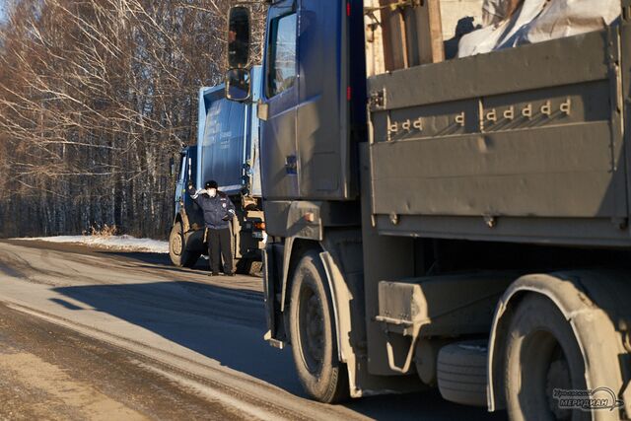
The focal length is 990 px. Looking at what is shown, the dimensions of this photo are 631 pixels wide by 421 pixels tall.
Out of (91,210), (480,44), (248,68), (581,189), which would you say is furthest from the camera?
(91,210)

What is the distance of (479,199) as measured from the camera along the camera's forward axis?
15.9ft

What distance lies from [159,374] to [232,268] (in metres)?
10.6

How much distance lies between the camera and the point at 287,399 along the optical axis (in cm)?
714

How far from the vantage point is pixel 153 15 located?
36.4 metres

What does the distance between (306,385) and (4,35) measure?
43.5 meters

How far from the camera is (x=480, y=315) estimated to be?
5621 millimetres

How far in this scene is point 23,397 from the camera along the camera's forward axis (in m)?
7.33

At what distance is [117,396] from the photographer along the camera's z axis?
24.0 feet

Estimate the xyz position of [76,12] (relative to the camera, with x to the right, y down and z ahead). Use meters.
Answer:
(-9.53, -7.90, 39.56)

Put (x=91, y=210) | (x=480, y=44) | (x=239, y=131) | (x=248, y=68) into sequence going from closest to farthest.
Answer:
(x=480, y=44)
(x=248, y=68)
(x=239, y=131)
(x=91, y=210)

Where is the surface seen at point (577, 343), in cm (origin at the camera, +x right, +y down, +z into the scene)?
(111, 57, 421)

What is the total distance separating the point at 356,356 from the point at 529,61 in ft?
8.60

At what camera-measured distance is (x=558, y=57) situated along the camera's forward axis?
4305 mm

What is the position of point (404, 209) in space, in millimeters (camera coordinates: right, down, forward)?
(502, -6, 5578)

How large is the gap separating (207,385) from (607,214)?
4.38 meters

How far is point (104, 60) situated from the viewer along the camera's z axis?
124ft

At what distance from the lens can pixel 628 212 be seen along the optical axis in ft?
12.9

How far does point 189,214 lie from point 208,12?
11.5m

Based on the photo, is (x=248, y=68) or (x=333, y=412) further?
(x=248, y=68)

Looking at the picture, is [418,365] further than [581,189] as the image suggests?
Yes

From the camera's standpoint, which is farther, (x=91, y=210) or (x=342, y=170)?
(x=91, y=210)

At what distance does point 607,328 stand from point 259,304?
963 centimetres
